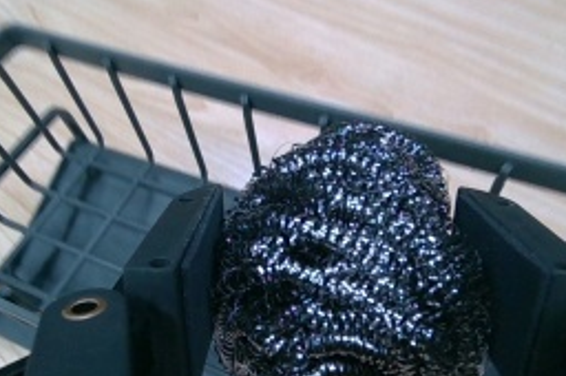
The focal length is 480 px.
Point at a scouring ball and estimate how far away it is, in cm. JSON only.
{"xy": [350, 335], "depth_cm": 7.7}
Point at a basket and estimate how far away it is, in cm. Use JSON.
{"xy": [40, 158], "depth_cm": 28.0}
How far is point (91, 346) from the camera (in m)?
0.061
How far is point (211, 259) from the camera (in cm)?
9.0
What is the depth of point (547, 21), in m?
0.322
